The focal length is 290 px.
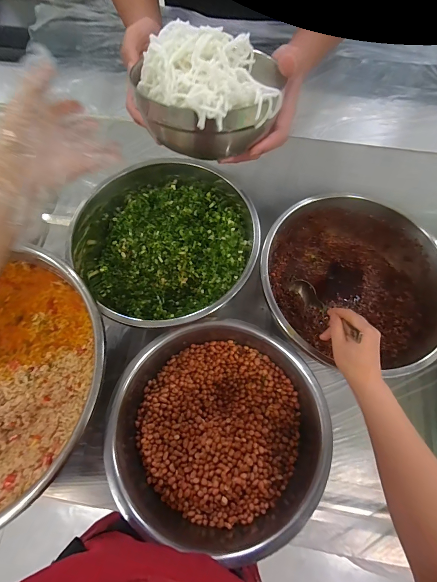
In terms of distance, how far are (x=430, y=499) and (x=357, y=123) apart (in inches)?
22.40

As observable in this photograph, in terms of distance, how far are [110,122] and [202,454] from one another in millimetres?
619

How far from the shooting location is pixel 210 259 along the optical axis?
599 millimetres

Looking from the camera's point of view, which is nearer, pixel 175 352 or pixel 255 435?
pixel 255 435

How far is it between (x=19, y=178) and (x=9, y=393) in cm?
35.1

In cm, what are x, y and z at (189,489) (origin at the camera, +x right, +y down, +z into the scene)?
(-4.5, 31.7, 46.8)

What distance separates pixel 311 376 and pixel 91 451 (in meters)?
0.428

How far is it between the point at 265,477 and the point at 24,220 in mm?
492

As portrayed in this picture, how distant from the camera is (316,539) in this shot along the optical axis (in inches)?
19.74

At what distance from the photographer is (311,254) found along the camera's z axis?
655 mm

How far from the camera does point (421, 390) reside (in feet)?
1.942

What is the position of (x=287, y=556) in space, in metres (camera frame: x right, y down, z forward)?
(0.278, 1.081, 1.192)

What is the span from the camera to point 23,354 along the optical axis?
0.488 metres

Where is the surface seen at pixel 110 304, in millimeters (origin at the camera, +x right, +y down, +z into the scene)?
(-211, 27, 571)

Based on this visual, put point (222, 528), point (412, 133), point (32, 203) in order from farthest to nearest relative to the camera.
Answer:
1. point (412, 133)
2. point (222, 528)
3. point (32, 203)

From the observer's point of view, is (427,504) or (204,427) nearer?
(427,504)

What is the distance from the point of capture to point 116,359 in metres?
0.609

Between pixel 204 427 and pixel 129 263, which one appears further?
pixel 129 263

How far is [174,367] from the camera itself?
56.1 centimetres

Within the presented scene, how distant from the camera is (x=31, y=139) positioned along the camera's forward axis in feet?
0.928

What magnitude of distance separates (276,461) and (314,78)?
677 millimetres

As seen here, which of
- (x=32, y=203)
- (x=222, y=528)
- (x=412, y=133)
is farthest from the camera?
(x=412, y=133)

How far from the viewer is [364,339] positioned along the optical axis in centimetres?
39.2
